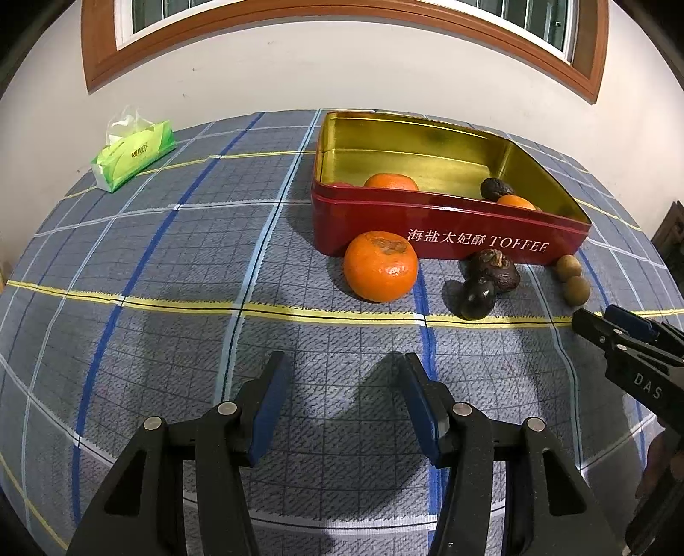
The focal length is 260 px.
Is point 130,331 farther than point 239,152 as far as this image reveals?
No

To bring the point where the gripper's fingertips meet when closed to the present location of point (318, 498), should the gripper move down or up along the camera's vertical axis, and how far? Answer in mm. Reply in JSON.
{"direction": "down", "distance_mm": 55}

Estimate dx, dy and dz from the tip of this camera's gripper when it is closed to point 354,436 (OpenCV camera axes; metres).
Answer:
(0.006, 0.031, -0.025)

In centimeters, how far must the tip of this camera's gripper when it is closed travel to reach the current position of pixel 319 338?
1.6

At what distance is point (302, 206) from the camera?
208 millimetres

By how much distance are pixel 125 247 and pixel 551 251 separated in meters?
0.372

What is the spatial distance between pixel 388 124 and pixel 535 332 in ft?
0.828

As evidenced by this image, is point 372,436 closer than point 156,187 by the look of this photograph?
Yes

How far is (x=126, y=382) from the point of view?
0.361 feet

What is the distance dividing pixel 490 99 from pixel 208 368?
791 mm

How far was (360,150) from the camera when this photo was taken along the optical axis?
27.6 centimetres

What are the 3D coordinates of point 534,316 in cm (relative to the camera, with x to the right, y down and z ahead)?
(13.2, 1.8, 14.7)

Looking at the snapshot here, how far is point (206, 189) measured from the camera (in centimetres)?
22.8

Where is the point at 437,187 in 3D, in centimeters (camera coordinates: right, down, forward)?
(9.3, -10.1, 23.5)

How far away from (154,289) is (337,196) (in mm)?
141

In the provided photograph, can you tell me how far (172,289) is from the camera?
15.3 cm

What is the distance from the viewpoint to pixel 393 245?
137 mm

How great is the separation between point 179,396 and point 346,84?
64.8cm

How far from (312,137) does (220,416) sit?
1.138 feet

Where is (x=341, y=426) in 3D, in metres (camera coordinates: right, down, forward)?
(-0.001, 0.062, 0.108)

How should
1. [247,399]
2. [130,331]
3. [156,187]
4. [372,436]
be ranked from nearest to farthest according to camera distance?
[247,399] < [372,436] < [130,331] < [156,187]

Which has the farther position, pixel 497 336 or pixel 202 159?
pixel 202 159

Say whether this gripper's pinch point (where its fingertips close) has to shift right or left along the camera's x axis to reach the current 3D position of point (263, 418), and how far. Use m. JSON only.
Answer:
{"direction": "left", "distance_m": 0.026}

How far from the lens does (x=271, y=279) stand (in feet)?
0.517

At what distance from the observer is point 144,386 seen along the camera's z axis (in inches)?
4.36

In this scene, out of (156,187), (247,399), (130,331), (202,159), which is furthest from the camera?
(202,159)

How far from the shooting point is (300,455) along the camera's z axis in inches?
3.91
